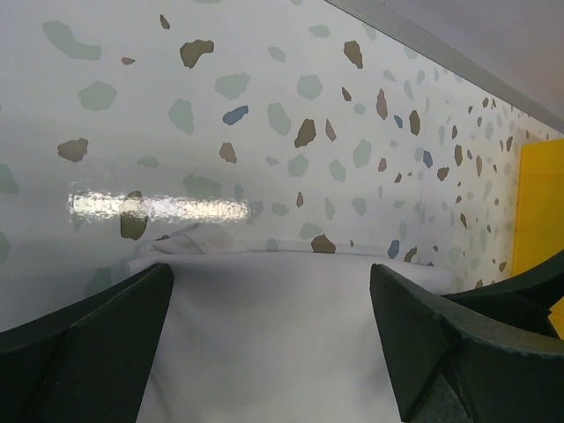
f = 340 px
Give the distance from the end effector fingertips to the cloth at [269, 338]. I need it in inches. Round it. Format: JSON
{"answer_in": 2}
